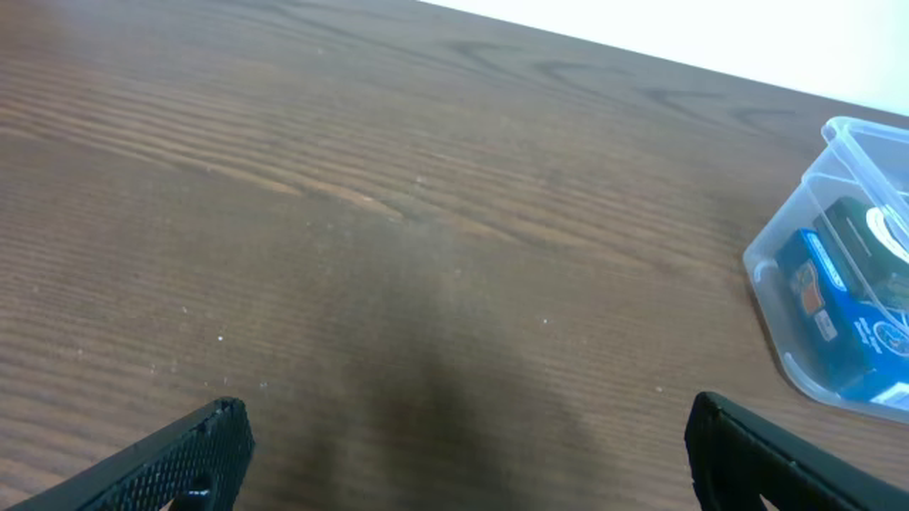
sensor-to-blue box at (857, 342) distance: 21.3 cm.
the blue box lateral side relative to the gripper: Right.
